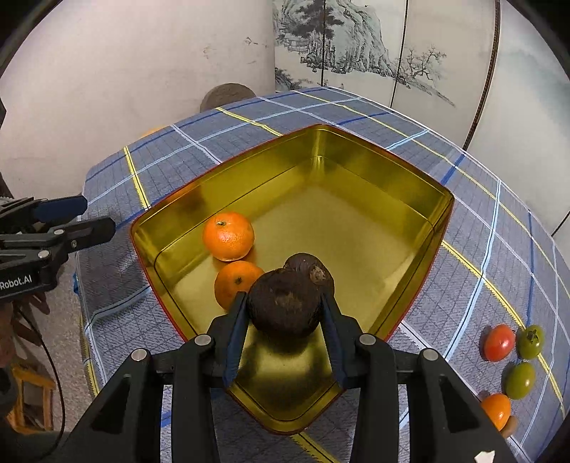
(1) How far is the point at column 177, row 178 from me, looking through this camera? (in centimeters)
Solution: Along the camera's viewing axis, the point at column 177, row 178 is 24.9 cm out.
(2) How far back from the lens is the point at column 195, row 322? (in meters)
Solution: Relative to the camera, the point at column 195, row 322 sits at a depth of 0.145 m.
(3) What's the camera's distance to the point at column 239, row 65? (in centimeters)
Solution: The point at column 239, row 65 sits 119.9 cm from the camera.
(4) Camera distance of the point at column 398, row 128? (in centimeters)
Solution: The point at column 398, row 128 sits 35.7 cm from the camera.
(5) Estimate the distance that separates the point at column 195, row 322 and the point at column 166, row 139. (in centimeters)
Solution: The 3D distance between the point at column 195, row 322 and the point at column 166, row 139 comes to 34.3 cm.
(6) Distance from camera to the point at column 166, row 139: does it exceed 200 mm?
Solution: Yes.
